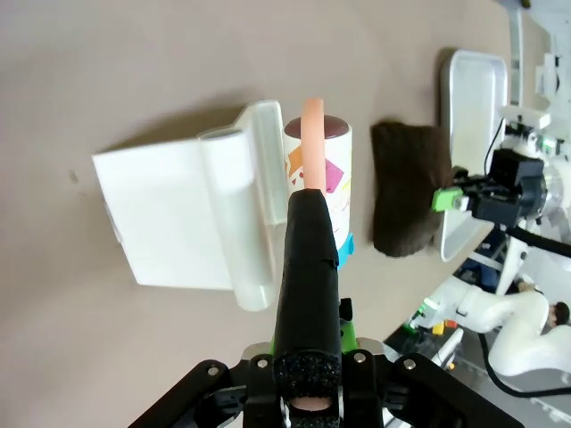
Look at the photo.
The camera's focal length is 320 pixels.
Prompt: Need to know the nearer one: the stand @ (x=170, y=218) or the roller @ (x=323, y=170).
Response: The roller.

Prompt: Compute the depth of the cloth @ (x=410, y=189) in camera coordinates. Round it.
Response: 0.35 meters.

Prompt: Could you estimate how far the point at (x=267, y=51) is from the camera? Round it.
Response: 0.24 meters.

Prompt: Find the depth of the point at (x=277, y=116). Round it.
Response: 0.25 meters.

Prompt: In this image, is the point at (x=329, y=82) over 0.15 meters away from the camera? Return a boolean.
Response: True

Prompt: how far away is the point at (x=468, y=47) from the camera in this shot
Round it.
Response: 0.44 meters.

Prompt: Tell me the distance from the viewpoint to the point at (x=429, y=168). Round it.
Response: 0.32 meters.

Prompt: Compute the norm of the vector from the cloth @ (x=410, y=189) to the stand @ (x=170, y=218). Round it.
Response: 0.26 meters.

